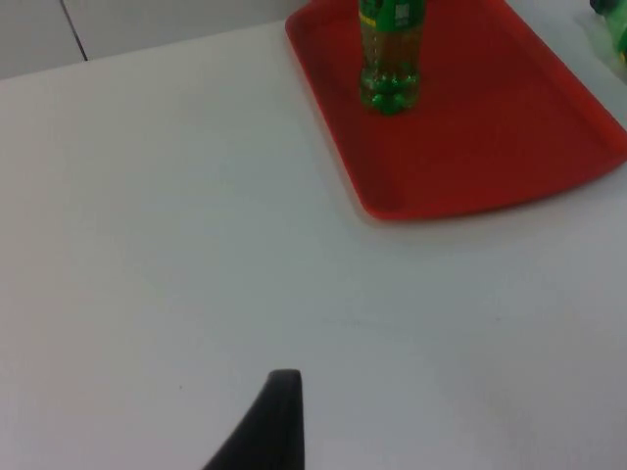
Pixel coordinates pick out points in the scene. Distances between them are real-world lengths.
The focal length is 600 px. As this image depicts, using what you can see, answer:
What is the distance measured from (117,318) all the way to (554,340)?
12.96 inches

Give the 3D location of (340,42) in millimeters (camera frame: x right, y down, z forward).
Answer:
(27, -235, 697)

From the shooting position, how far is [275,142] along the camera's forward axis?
0.594 metres

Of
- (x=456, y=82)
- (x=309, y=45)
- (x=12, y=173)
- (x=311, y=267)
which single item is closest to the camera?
(x=311, y=267)

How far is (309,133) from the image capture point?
59.9 cm

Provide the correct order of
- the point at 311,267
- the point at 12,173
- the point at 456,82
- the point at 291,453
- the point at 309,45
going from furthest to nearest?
the point at 309,45
the point at 456,82
the point at 12,173
the point at 311,267
the point at 291,453

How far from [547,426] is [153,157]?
0.420 m

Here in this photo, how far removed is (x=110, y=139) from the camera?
61.3 cm

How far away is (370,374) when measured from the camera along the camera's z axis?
0.428 metres

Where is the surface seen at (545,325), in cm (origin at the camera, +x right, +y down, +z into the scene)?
(16.8, 5.9, 44.5)

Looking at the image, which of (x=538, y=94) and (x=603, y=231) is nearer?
(x=603, y=231)

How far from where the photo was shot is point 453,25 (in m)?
0.703

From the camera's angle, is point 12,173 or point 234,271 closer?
point 234,271

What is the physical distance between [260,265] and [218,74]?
0.915 ft

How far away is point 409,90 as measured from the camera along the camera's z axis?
599 millimetres

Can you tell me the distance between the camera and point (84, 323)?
18.53 inches

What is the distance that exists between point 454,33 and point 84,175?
0.433 meters

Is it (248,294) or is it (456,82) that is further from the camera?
(456,82)

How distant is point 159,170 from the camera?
1.896 ft

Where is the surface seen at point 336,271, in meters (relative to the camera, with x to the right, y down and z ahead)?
(0.016, 0.021, 0.487)

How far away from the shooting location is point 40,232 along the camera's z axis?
536 mm

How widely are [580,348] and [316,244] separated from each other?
215mm

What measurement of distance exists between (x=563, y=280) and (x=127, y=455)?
1.124ft
